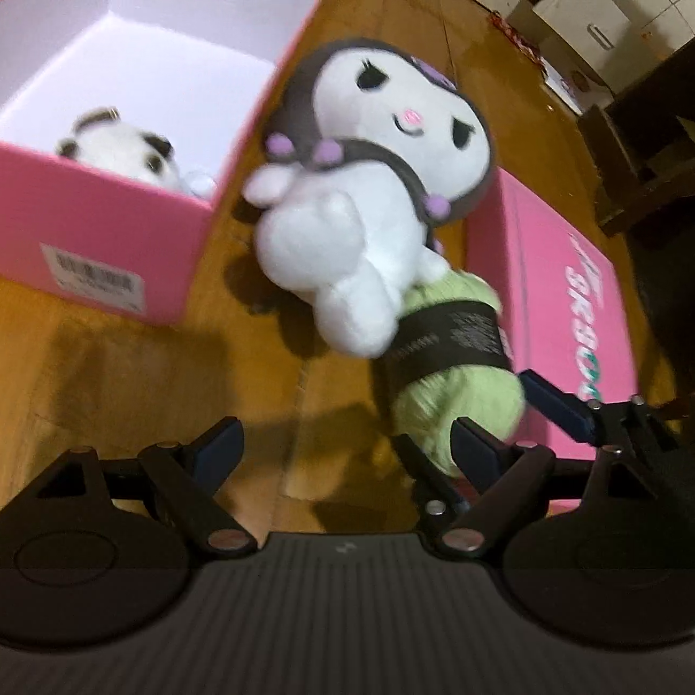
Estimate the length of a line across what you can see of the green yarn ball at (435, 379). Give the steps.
True size ≈ 7.4 cm
Edges: (384, 394), (509, 359)
Size in the image = √((509 - 384)² + (394 - 359)²) = 130 px
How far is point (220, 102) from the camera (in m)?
0.264
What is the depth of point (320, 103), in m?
0.197
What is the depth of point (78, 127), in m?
0.195
